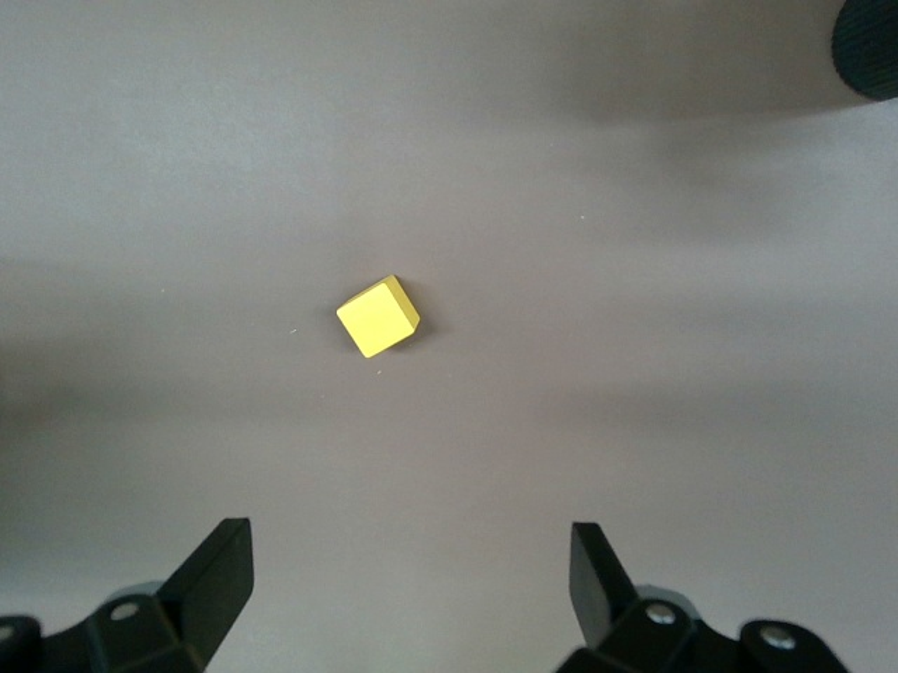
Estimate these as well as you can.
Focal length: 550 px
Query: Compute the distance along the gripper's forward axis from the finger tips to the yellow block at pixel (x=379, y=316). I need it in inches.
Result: 11.6 in
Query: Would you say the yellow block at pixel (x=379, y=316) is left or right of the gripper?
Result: left
